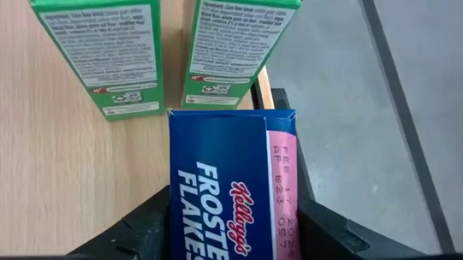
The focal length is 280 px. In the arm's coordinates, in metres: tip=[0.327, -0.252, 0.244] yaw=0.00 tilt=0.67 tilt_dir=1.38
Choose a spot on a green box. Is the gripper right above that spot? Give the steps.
Green box: at (105, 31)
Where the gripper would land: (232, 198)
Error right in the image ≈ -0.051 m
Error up in the image ≈ 0.060 m
Image right, in the arm's axes = (cos(yaw), sin(yaw)) = (cos(0.00), sin(0.00)) = (1.000, 0.000)
Image up, in the arm's axes = (-sin(yaw), cos(yaw)) = (0.000, 1.000)
Move = error right · image right + error up · image up = -0.051 · (1.000, 0.000) + 0.060 · (0.000, 1.000) = (-0.051, 0.060) m
Target = tip + move = (0.327, -0.252) + (-0.051, 0.060) = (0.276, -0.192) m
Length of the move = √((-0.051)² + 0.060²) = 0.079 m
Lined up (within 0.02 m)? 0.079 ≥ 0.02, so no
